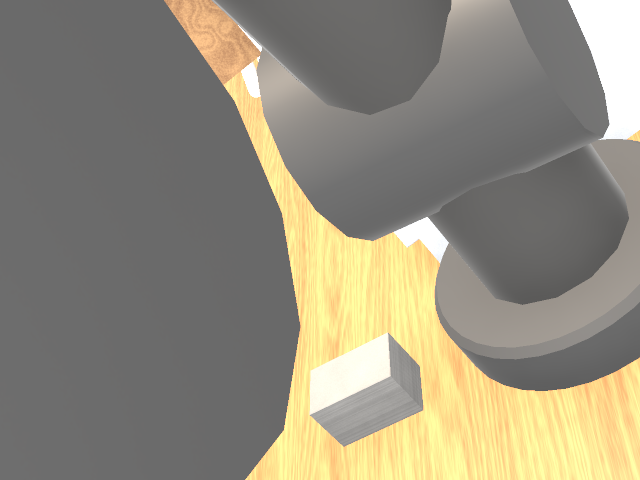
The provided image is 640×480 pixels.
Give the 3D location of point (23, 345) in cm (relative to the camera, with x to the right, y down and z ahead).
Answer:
(-3.9, 1.4, 14.4)

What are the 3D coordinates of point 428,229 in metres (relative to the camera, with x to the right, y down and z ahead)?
(0.062, -0.006, 0.627)

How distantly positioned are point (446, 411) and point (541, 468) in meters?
0.07

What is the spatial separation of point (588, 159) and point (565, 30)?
0.06m

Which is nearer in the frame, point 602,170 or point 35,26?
point 35,26

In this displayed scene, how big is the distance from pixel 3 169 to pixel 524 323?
1.306ft

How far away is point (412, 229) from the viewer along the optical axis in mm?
625

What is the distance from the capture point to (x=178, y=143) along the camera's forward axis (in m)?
0.19

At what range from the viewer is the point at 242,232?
20.1 centimetres

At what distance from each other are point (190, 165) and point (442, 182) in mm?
283

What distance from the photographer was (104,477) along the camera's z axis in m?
0.15

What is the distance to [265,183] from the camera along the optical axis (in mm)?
215

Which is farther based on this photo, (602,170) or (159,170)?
(602,170)

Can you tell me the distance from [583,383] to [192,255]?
369 millimetres

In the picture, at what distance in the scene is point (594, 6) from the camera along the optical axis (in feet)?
1.89

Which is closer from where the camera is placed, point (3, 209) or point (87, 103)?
point (3, 209)

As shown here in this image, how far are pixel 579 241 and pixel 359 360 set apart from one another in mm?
142

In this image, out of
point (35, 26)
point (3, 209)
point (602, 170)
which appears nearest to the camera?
point (3, 209)

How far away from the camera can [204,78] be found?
0.21 m

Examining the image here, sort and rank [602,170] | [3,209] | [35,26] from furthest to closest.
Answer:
[602,170] > [35,26] > [3,209]

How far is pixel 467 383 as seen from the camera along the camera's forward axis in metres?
0.57

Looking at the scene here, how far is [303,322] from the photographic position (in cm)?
69.9

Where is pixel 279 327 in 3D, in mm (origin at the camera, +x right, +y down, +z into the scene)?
(-7, 16, 199)
